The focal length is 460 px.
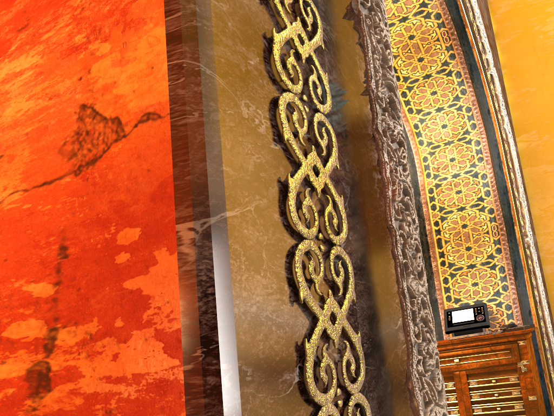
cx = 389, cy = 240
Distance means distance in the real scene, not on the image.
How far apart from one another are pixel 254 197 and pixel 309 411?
422 millimetres

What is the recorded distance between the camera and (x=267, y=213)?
889 mm

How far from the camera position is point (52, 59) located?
949 mm

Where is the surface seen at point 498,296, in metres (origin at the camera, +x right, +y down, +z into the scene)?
(1.16, 0.57, 4.81)

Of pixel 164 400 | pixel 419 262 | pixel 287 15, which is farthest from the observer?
pixel 419 262

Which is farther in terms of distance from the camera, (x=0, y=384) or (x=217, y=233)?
(x=0, y=384)

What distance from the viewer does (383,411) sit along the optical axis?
1160 millimetres

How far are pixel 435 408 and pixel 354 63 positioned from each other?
1065 mm

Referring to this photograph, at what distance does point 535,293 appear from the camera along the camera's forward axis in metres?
4.97

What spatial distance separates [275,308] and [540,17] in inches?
299

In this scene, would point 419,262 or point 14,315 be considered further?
point 419,262

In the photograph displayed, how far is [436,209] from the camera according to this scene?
5.20 m

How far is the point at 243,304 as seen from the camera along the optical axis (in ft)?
2.55

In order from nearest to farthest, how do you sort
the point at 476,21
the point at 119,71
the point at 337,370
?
1. the point at 119,71
2. the point at 337,370
3. the point at 476,21

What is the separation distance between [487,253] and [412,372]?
12.8ft

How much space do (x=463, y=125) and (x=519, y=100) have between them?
2.43 metres

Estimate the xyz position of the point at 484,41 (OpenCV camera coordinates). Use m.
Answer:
(0.92, -1.98, 4.58)

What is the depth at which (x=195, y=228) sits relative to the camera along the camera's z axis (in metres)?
0.74

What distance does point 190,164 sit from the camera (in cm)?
76

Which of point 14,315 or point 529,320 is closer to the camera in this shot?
point 14,315

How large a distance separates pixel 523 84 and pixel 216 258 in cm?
715

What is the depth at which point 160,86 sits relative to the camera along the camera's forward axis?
0.81 meters

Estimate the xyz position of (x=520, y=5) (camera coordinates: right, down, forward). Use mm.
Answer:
(2010, -3691, 7235)
